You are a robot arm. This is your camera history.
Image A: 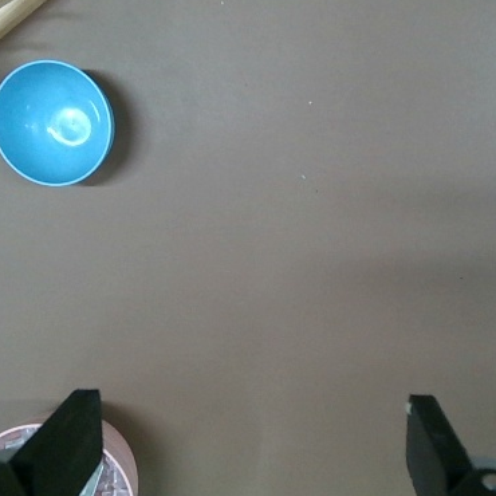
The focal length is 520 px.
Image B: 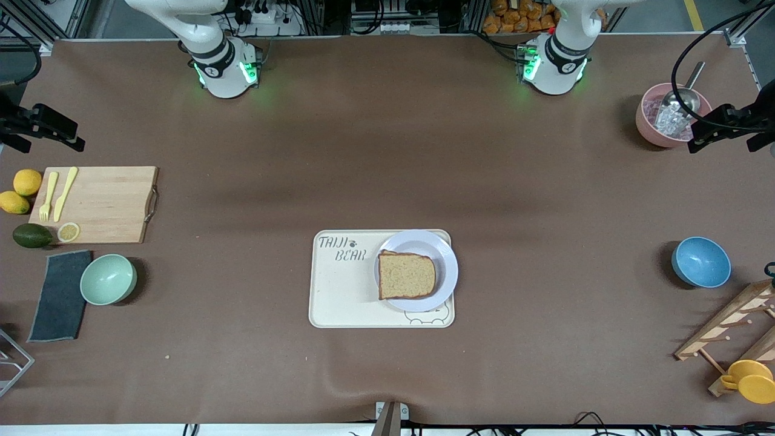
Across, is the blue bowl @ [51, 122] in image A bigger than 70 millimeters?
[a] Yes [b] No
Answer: a
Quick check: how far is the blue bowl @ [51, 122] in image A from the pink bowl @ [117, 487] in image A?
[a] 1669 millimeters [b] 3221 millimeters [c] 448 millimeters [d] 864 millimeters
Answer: c
